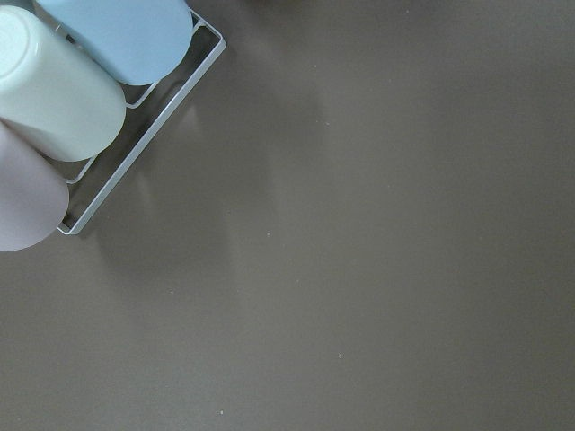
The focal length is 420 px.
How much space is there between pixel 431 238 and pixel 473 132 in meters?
0.097

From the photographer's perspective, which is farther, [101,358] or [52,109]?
[101,358]

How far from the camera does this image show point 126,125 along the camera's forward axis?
15.06 inches

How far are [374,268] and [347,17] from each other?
0.221 meters

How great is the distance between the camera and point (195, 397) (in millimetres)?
377

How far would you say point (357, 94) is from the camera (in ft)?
1.197

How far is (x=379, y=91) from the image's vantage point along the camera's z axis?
363 mm

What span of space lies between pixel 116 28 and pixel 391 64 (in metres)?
0.223

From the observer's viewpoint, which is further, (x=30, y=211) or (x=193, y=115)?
(x=193, y=115)

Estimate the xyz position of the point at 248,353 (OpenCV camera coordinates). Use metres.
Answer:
(-0.035, 0.121, 0.373)

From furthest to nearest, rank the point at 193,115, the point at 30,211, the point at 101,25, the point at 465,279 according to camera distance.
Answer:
the point at 193,115 > the point at 465,279 > the point at 30,211 > the point at 101,25

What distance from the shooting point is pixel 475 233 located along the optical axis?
1.164 ft

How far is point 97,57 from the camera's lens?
272 millimetres

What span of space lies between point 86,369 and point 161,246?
5.33 inches

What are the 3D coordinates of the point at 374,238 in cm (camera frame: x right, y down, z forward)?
(7.5, 1.8, 36.3)

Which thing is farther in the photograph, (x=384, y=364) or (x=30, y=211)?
(x=384, y=364)

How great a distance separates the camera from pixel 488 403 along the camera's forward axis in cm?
35.3

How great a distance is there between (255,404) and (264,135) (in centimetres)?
24.0

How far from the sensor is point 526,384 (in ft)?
1.149

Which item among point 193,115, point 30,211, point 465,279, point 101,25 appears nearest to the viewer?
point 101,25

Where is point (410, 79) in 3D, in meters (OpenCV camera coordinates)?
(0.105, -0.120, 0.360)

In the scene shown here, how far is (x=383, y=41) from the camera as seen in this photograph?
0.363 m

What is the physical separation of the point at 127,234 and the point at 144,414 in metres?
0.165
